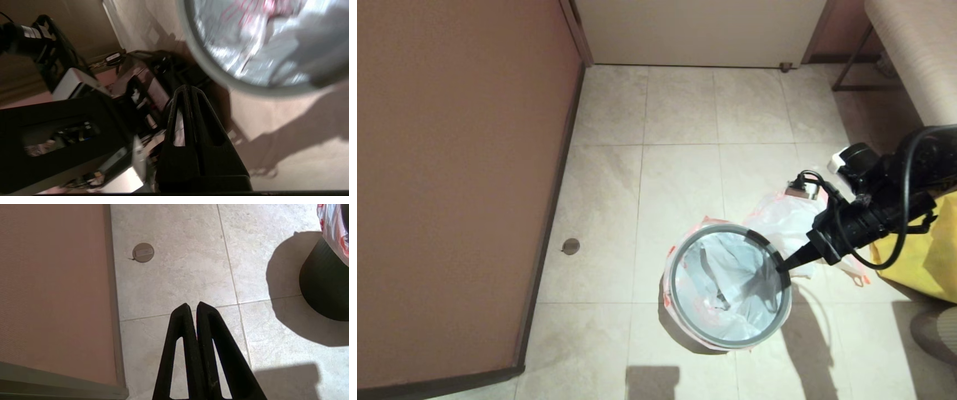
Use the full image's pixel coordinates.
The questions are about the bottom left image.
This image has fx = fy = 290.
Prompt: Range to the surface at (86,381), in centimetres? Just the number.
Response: 37.2

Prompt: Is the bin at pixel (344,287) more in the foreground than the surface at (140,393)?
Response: yep

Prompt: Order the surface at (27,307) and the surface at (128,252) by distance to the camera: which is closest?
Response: surface at (27,307)

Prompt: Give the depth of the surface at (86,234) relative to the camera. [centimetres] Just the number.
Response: 54.7

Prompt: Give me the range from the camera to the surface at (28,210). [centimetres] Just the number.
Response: 32.0

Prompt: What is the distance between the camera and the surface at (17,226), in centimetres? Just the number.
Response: 28.8

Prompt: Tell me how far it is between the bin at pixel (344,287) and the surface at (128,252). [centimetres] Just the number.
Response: 52.1

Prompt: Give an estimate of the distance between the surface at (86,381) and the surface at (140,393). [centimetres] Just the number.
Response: 30.2

